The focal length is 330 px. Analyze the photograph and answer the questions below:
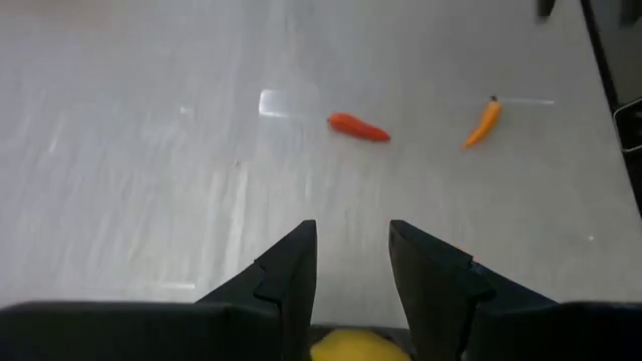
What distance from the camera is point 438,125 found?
298 millimetres

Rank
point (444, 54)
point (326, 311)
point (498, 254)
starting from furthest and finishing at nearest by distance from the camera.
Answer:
1. point (444, 54)
2. point (498, 254)
3. point (326, 311)

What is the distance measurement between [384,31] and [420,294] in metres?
0.310

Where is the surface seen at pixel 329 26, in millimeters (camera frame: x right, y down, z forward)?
(6, -159, 327)

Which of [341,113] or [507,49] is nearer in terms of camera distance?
[341,113]

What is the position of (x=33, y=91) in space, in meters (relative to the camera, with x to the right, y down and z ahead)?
(-0.259, -0.082, 0.287)

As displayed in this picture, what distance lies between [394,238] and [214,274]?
0.615 ft

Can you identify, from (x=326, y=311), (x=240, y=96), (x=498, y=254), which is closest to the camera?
(x=326, y=311)

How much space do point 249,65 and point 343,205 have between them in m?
0.161

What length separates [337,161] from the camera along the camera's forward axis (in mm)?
282

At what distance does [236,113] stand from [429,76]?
188mm

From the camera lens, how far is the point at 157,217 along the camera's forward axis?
0.260 m

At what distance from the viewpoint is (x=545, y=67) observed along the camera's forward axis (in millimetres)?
325

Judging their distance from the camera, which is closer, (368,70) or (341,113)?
(341,113)

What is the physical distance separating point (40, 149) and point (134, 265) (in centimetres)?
13.3

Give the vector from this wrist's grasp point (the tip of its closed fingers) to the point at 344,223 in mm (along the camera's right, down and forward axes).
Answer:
(7, 13, 157)

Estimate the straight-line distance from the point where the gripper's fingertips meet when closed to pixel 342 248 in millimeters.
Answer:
154

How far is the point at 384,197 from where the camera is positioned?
27.5 cm

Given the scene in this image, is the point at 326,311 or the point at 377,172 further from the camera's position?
the point at 377,172

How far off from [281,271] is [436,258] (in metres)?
0.036

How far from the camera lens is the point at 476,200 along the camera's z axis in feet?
0.913

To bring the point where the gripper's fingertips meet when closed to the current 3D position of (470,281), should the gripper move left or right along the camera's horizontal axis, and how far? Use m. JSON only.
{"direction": "right", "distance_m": 0.020}

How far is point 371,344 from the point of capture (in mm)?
197

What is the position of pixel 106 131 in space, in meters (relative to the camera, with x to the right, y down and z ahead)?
(-0.188, -0.045, 0.279)

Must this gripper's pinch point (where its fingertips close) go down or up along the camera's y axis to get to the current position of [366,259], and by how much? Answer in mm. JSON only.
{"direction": "down", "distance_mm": 41}

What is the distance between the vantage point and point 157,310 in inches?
1.38

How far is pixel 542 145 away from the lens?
0.297 m
